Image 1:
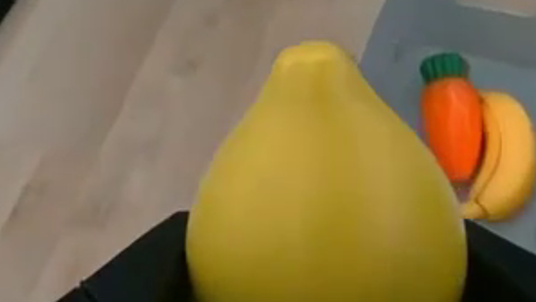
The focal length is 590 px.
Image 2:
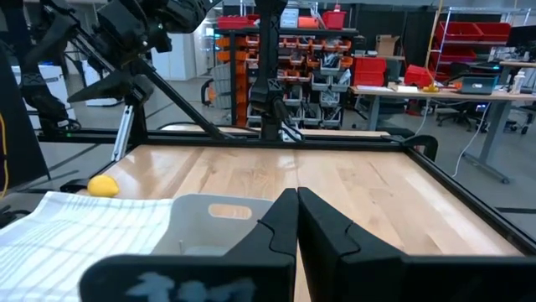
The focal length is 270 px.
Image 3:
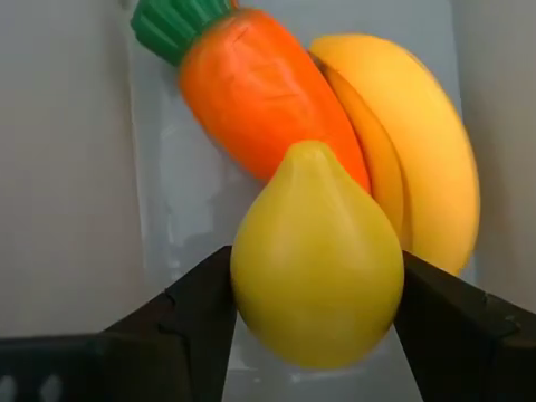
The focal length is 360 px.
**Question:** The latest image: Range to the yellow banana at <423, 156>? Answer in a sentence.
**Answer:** The camera is separated from the yellow banana at <423, 156> by 0.097 metres.

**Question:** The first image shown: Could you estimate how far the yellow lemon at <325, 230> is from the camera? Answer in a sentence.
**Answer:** From the lens, the yellow lemon at <325, 230> is about 0.073 metres away.

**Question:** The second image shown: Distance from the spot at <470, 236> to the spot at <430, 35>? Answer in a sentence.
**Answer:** Going straight from the spot at <430, 35> to the spot at <470, 236> covers 4.383 metres.

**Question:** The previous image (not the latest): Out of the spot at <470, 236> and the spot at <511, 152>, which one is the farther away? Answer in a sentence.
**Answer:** Of the spot at <470, 236> and the spot at <511, 152>, the camera is farther from the spot at <511, 152>.

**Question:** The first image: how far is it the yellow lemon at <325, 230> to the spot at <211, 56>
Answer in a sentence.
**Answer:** Taking depth into account, the yellow lemon at <325, 230> and the spot at <211, 56> are 0.419 metres apart.

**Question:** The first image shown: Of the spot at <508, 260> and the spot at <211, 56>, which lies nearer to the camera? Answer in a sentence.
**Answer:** In the comparison between the spot at <508, 260> and the spot at <211, 56>, the closer to the camera is the spot at <508, 260>.

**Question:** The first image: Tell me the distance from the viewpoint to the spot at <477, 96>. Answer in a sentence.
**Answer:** From the lens, the spot at <477, 96> is about 0.384 metres away.

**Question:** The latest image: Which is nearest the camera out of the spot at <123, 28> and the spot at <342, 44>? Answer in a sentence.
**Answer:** Comparing the spot at <123, 28> and the spot at <342, 44>, the smaller distance from the camera belongs to the spot at <342, 44>.

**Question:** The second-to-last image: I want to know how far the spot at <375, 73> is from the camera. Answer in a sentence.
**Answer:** The camera sees the spot at <375, 73> at a depth of 2.344 metres.

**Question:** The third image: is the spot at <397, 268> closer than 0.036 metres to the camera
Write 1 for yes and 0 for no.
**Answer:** 0

